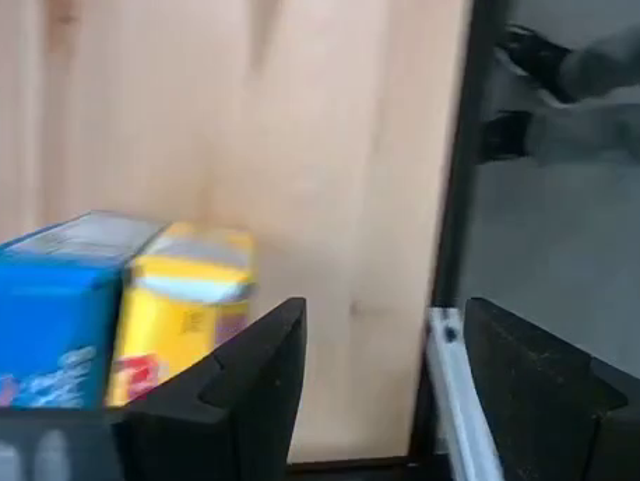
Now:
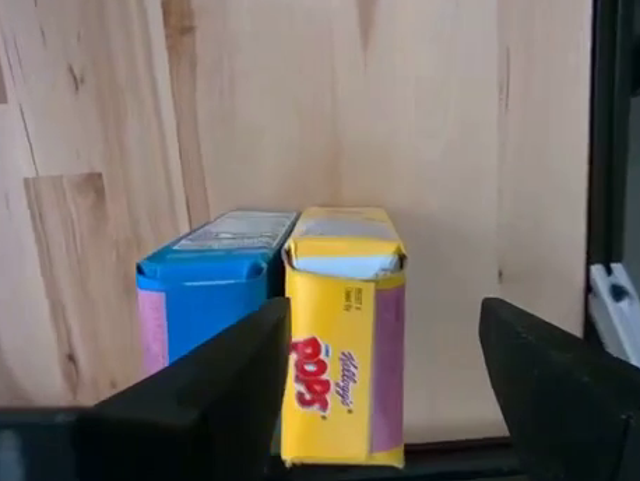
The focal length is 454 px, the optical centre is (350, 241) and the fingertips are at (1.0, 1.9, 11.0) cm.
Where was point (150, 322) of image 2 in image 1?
out of view
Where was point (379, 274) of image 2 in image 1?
[223, 300]
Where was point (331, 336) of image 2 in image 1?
[168, 355]
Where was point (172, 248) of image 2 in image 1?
[9, 247]
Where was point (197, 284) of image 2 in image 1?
[29, 291]
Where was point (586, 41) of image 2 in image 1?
[445, 107]
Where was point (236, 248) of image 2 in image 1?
[81, 258]
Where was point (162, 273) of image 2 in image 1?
out of view
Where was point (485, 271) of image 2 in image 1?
[339, 304]
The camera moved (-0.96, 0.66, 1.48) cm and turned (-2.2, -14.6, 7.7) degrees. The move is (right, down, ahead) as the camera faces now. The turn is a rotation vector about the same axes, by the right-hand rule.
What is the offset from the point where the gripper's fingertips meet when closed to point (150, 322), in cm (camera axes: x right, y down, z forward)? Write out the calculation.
In image 1: out of view, so can't triangulate
Estimated depth ~ 14.1 cm
Right of the camera = (x - centre x) * depth / focal length = (150 - 350) * 14.1 / 454 = -6.2 cm
Down from the camera = (y - centre y) * depth / focal length = (322 - 241) * 14.1 / 454 = 2.5 cm
From the fingertips = (right, down, depth) - fingertips = (-6.2, 2.5, 14.1) - (1.0, 1.9, 11.0) = (-7.2, 0.6, 3.1) cm
Is that point where the fingertips would close? no
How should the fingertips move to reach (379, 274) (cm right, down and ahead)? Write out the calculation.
In image 1: (223, 300)
Lens distortion: small
With the camera's turn undone = (223, 300) rotated by (2.2, 14.6, -7.7) degrees = (349, 289)
Shift in x = 349 - 379 = -30 px
Pixels from centre = 349 - 350 = -1 px
Depth = (focal length * move right - pixels from centre * move ahead) / shift = (454 * (-0.96) - (-1) * 1.48) / (-30) = (-435.84 - (-1.48)) / (-30) = -434.36 / (-30) = 14.5 cm
Right of the camera = (x - centre x) * depth / focal length = (379 - 350) * 14.5 / 454 = 0.9 cm
Down from the camera = (y - centre y) * depth / focal length = (274 - 241) * 14.5 / 454 = 1.1 cm
From the fingertips = (right, down, depth) - fingertips = (0.9, 1.1, 14.5) - (1.0, 1.9, 11.0) = (-0.1, -0.8, 3.5) cm
Is that point where the fingertips would close? no
